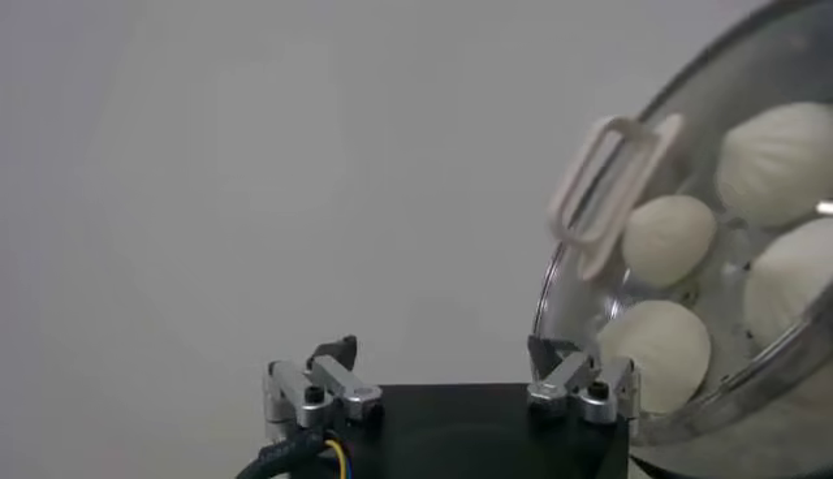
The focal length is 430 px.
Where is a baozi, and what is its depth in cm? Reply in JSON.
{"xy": [669, 240], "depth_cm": 33.2}
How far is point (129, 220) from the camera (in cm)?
58.8
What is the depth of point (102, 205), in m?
0.587
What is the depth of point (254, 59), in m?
0.575
